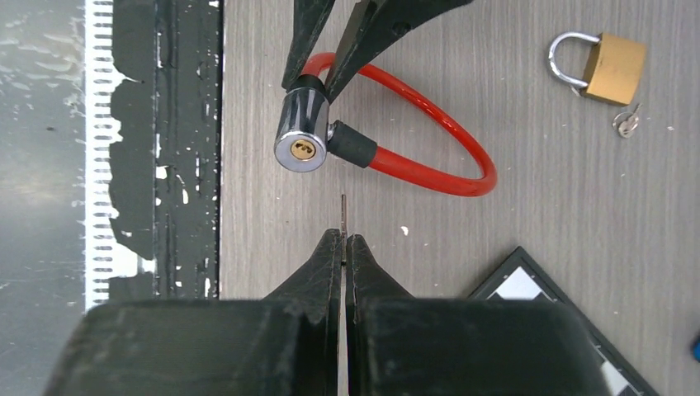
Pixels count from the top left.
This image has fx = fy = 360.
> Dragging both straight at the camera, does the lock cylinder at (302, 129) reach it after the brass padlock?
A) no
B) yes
A
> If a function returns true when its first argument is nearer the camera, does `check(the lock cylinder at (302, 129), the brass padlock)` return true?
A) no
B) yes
B
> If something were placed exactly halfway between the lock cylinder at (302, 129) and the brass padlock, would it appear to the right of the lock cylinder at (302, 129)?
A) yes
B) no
A
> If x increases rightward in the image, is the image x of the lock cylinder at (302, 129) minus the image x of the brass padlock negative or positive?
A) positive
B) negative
B
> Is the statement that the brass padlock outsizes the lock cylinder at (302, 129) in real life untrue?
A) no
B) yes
A
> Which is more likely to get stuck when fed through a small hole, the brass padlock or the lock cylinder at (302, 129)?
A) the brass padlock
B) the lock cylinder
A
